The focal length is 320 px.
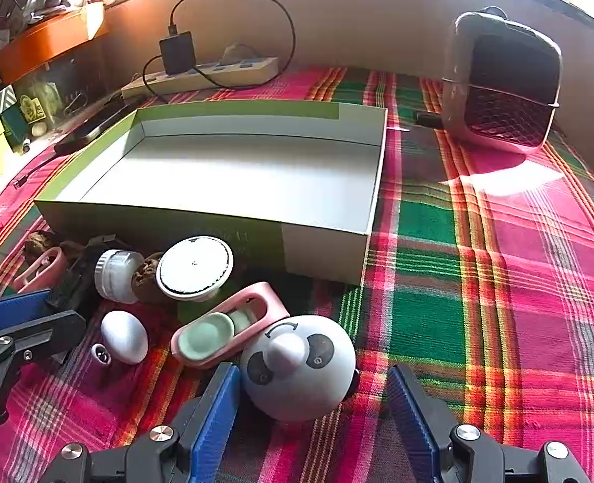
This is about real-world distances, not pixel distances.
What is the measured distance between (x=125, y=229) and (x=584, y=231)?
1.096ft

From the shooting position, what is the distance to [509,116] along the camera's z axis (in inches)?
8.94

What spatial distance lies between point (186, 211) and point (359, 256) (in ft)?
0.27

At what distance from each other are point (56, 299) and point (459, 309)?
8.17 inches

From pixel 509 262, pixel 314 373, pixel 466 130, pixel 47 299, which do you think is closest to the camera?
pixel 314 373

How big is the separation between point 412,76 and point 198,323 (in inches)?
19.43

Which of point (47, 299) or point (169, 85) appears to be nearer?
point (47, 299)

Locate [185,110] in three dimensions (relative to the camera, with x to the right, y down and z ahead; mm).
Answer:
(-104, -125, 271)

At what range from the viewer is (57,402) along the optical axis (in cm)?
11.3

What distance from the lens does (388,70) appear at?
45.5cm

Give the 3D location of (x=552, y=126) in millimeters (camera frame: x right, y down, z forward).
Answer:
(385, -197, 356)

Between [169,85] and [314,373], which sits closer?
[314,373]

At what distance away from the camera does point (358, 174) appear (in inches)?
8.72

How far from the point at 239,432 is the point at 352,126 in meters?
0.23

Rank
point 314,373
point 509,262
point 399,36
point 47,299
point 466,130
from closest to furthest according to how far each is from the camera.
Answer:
point 314,373
point 47,299
point 509,262
point 466,130
point 399,36

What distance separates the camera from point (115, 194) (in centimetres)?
23.1

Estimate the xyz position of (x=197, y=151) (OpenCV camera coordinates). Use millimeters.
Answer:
(-86, -80, 263)

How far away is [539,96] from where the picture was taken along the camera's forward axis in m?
0.21

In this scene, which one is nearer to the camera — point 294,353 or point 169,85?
point 294,353

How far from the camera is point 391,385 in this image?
0.10 meters

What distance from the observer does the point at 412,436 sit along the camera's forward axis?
2.97 inches

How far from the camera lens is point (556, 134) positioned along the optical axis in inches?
13.15

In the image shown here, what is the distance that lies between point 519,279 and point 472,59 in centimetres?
18.6
